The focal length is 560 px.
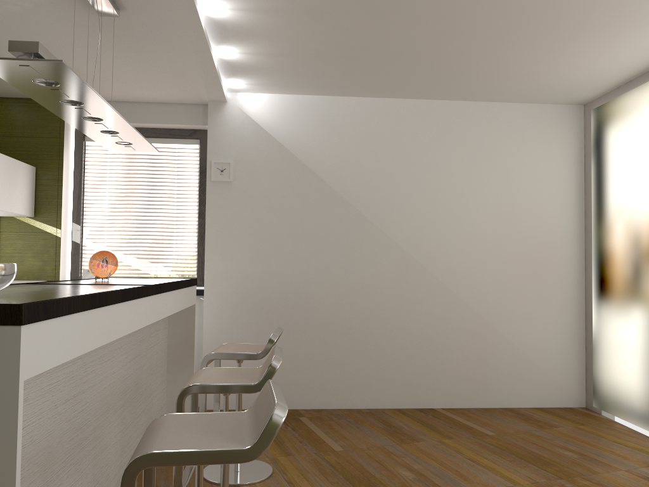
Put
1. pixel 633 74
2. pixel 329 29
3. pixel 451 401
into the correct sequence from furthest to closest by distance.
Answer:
1. pixel 451 401
2. pixel 633 74
3. pixel 329 29

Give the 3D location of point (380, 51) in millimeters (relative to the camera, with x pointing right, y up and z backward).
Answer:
(395, 1350, -3957)

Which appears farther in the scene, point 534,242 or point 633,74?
point 534,242

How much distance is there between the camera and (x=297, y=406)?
16.0ft

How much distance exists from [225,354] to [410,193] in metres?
2.50

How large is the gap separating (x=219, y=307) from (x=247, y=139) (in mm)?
1478

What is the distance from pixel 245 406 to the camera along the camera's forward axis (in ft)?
15.9

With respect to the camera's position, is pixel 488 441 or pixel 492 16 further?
pixel 488 441

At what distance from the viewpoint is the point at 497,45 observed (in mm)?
3817

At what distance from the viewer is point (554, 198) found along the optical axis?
5122mm

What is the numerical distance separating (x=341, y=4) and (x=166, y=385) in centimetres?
296

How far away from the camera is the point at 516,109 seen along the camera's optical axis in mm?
5129

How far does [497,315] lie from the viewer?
5.04 meters

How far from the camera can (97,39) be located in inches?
141

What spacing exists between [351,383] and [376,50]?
2.75 metres

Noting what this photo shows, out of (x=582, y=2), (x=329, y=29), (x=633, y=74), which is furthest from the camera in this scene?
(x=633, y=74)

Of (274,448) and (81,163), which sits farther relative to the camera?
(81,163)

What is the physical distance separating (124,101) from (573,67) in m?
3.71

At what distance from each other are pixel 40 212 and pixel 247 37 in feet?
8.21

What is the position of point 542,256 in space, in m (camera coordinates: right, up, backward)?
(1.97, -0.12, -5.09)

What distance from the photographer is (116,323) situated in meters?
2.22

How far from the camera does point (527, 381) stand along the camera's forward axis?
16.5ft

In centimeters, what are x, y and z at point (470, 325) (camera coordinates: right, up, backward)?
(130, -73, -502)
